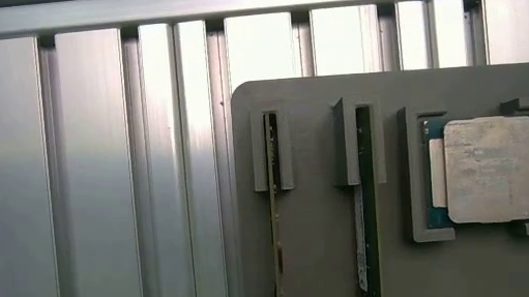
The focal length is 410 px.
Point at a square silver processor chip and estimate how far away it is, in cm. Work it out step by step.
Location: (496, 155)
Edge pixels: (494, 117), (498, 221)
Apparent size = √((498 − 494)² + (221 − 117)²) = 104 px
Physical size ≈ 4.3 cm
Depth = focal length × physical size / apparent size = 410 × 4.3 / 104 = 17.0 cm
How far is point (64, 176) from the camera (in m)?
0.19
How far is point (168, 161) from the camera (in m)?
0.19
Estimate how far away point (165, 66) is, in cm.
19.2
